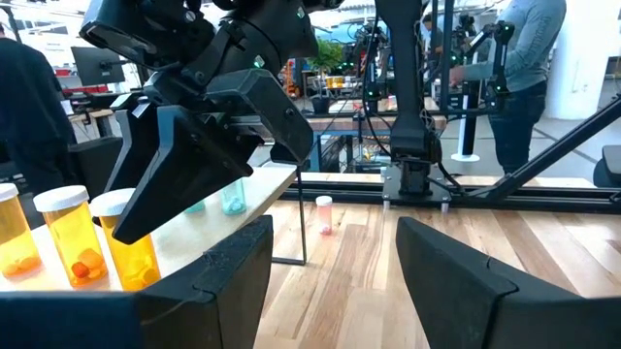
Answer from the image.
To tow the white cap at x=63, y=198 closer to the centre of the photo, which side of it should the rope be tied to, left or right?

right

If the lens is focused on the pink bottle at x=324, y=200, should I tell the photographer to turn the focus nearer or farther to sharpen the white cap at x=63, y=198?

nearer

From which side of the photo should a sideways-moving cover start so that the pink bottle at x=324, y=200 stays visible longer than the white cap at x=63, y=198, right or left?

left

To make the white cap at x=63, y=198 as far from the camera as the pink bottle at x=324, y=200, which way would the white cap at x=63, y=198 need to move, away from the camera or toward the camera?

away from the camera

